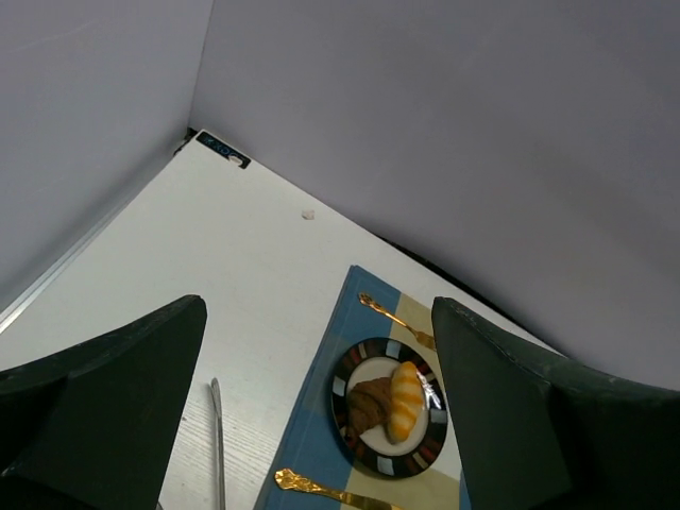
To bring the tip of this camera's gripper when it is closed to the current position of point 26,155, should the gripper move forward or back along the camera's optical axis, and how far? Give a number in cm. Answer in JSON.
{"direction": "forward", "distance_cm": 29.5}

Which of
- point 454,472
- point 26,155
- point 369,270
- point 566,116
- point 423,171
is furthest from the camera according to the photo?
point 369,270

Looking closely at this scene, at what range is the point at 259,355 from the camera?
65.1 cm

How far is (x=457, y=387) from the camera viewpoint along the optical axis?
0.398 feet

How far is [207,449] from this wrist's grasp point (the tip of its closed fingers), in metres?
0.50

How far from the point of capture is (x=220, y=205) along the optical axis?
0.76 m

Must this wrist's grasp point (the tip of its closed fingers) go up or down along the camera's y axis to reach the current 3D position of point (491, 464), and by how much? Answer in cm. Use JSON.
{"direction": "down", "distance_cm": 3.0}

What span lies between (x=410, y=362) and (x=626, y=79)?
53.0cm

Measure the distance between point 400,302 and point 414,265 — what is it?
111mm

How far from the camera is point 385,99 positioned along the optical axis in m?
0.69

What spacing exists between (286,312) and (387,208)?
12.29 inches

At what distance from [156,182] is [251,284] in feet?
0.81

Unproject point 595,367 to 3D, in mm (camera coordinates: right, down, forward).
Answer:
(628, 257, 983)

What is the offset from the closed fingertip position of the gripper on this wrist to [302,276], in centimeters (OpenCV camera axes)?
(-4.8, 1.5, 60.9)

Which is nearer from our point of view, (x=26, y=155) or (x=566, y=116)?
(x=26, y=155)

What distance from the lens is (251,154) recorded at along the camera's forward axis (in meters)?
0.85

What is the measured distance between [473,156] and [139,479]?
72.0cm

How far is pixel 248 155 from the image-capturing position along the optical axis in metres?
0.85

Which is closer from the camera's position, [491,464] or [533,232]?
[491,464]

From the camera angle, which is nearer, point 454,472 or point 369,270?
point 454,472

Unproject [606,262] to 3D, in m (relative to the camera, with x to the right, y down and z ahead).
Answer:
(0.516, 0.008, 0.777)

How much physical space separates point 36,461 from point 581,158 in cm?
76.7

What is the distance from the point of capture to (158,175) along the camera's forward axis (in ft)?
2.41

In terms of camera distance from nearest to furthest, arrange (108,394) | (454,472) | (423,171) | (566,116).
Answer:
(108,394), (566,116), (454,472), (423,171)

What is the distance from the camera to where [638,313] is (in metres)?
0.83

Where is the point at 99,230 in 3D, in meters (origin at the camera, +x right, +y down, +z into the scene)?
(-0.364, -0.045, 0.649)

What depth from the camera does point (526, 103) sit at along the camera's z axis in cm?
62.8
